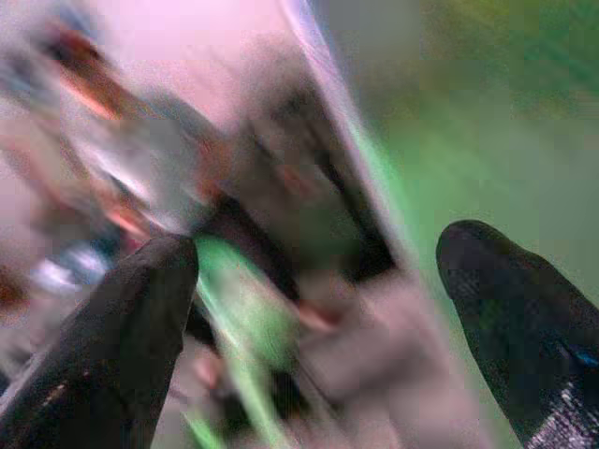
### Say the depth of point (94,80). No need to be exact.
Around 843 mm.

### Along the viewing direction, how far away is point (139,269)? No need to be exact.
Around 74 mm.

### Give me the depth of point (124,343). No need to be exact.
Around 62 mm.

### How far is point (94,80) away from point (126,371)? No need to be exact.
Around 951 mm.

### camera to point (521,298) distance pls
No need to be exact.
Around 69 mm.

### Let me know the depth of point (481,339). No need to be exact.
Around 79 mm.

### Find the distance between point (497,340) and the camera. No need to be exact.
Around 74 mm.

